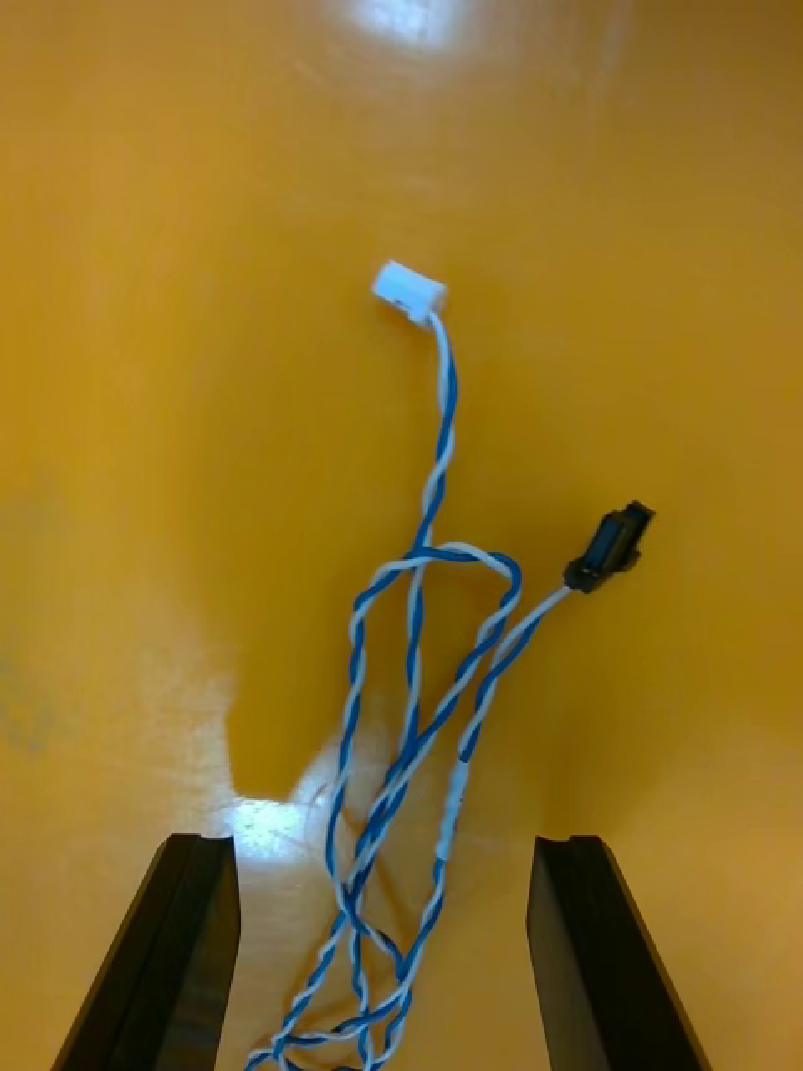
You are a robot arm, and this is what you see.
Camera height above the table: 9.4 centimeters.
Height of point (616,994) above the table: 3.7 centimeters.
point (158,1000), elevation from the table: 4.1 centimeters.
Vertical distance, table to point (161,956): 3.6 centimeters.
